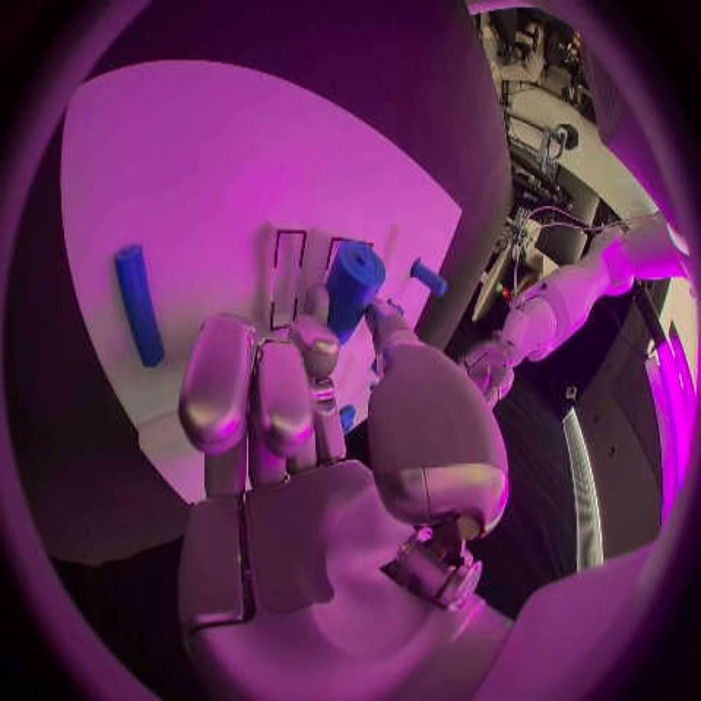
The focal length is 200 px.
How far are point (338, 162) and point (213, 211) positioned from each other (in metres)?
0.079

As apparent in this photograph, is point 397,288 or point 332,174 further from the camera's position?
point 397,288

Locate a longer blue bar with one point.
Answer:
[139,303]

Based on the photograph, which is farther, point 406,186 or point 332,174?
point 406,186

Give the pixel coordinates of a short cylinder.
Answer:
[352, 286]

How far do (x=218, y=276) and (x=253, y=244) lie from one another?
2.5 cm

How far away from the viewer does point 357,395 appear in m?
0.315

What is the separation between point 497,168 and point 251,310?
47.3cm

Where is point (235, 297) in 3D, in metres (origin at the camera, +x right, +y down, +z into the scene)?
(-0.068, -0.026, 0.110)

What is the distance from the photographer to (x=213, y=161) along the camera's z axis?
6.4 centimetres

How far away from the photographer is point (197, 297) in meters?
0.093

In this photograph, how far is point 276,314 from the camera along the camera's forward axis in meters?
0.135

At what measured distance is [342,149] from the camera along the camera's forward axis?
0.101 m

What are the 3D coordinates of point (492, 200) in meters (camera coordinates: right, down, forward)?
(0.329, -0.266, 0.316)

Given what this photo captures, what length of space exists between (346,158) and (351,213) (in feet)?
0.109

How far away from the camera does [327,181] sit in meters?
0.108

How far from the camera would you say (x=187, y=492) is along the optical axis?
0.156 m

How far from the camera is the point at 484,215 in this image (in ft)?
1.044

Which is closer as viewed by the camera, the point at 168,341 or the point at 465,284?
the point at 168,341
